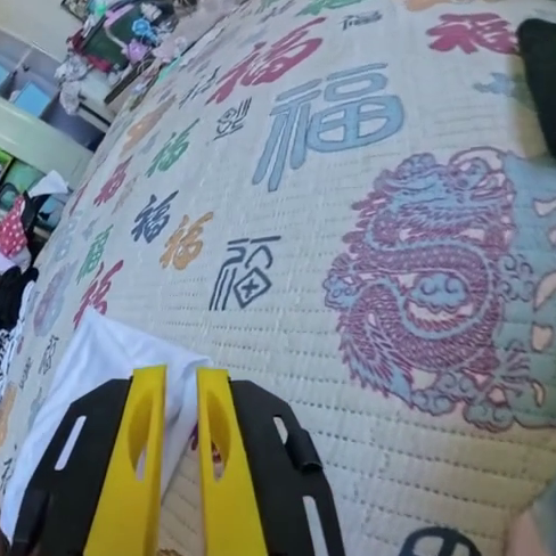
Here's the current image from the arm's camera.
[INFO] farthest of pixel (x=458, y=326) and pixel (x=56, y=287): pixel (x=56, y=287)
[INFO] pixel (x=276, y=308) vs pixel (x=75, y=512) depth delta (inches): 6.2
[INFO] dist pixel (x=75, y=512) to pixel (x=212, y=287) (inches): 8.1
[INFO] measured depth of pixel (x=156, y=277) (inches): 11.8
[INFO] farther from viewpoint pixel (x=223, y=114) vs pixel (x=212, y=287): pixel (x=223, y=114)
